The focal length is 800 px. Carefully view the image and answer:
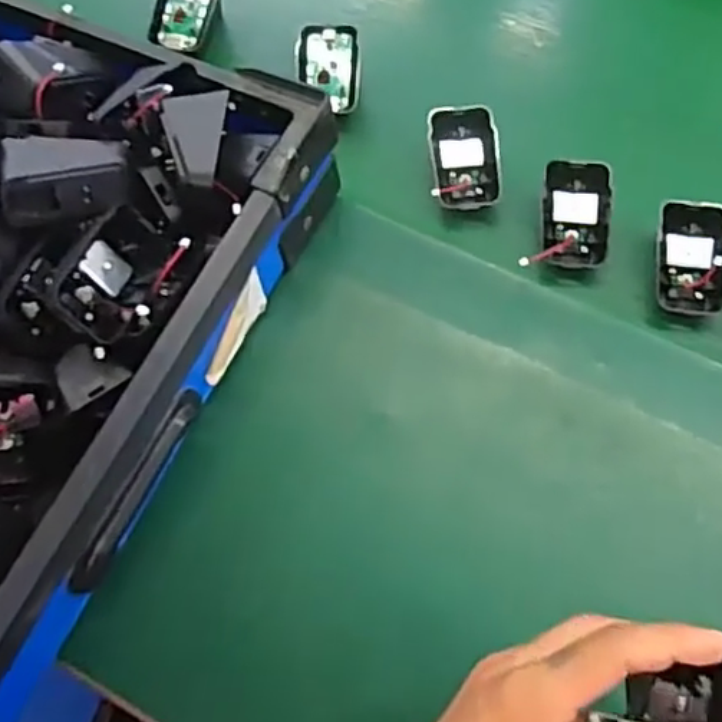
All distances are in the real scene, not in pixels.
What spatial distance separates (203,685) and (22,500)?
0.135 m

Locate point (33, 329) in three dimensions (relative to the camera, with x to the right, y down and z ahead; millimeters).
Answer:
(-165, -21, 432)

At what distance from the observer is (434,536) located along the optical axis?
18.63 inches

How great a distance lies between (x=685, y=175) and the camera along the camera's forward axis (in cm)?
87.3

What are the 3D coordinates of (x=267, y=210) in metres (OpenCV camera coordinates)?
(-0.050, -0.085, 0.435)

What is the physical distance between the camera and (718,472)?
1.462 ft

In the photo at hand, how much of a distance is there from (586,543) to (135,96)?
36.1 cm

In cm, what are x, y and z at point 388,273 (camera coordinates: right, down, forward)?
(1.9, -6.0, 51.8)

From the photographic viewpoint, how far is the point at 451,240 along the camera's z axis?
535 mm

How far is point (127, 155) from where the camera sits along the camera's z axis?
0.442 meters

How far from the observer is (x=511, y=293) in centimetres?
51.4

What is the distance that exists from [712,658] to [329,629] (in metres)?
0.223

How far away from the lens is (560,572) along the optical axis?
45.6 cm

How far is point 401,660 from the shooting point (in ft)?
1.528

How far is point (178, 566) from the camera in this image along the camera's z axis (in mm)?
468

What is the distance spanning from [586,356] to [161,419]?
9.54 inches
